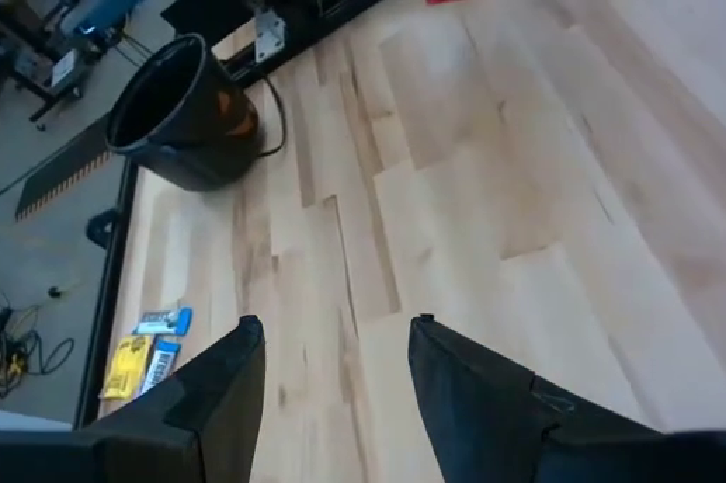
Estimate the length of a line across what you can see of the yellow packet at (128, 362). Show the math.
Real size ≈ 7.7 cm
Endpoints: (118, 399), (136, 335)
Size in pixels = sqrt((136 - 118)^2 + (399 - 335)^2) = 66 px
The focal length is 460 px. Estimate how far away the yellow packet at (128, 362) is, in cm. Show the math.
Depth = focal length * real size / size in pixels = 460 * 7.7 / 66 = 53.7 cm
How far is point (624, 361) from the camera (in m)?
0.28
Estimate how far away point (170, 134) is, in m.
0.51
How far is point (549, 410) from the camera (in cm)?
6.3
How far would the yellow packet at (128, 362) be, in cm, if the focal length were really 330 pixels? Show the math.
Depth = focal length * real size / size in pixels = 330 * 7.7 / 66 = 38.5 cm
